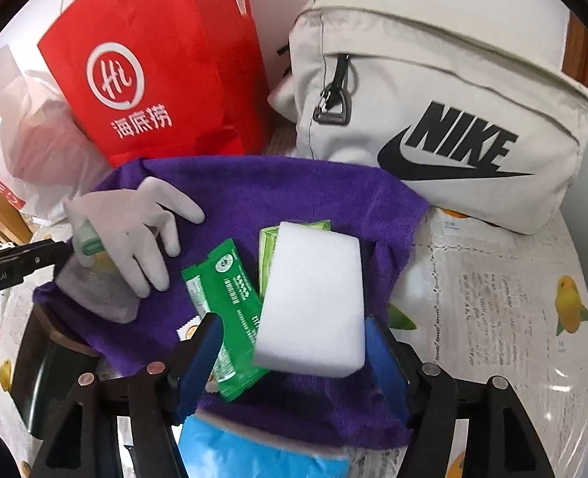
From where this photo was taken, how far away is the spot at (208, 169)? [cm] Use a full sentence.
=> From the lens, the spot at (208, 169) is about 24.9 cm away.
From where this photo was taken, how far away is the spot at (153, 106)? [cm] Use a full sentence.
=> From the lens, the spot at (153, 106) is about 20.4 cm away.
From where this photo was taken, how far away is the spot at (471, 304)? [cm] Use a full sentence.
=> From the lens, the spot at (471, 304) is about 16.2 cm away.
